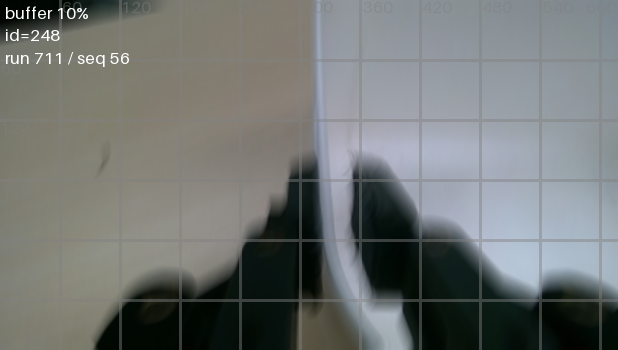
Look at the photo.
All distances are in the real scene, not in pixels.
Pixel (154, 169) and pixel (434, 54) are 22.1 centimeters apart.
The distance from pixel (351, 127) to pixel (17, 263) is 24.1 centimeters.
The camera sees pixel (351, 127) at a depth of 21.8 centimeters.
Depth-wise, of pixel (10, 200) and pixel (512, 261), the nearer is pixel (512, 261).
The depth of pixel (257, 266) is 6.5 centimeters.
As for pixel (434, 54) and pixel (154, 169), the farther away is pixel (154, 169).
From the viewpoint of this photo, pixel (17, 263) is 20.8 centimeters away.
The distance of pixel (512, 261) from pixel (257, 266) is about 19.5 centimeters.
